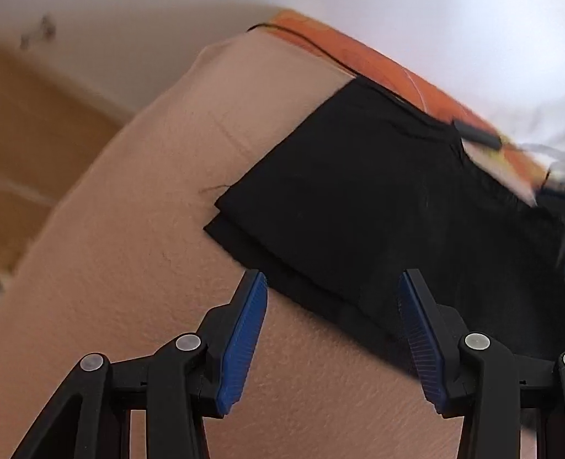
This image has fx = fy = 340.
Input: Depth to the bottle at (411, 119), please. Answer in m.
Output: Not in view
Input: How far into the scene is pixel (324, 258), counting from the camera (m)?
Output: 0.174 metres
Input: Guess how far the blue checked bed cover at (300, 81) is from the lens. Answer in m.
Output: No blue checked bed cover in view
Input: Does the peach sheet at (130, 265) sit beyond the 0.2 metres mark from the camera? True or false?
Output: False
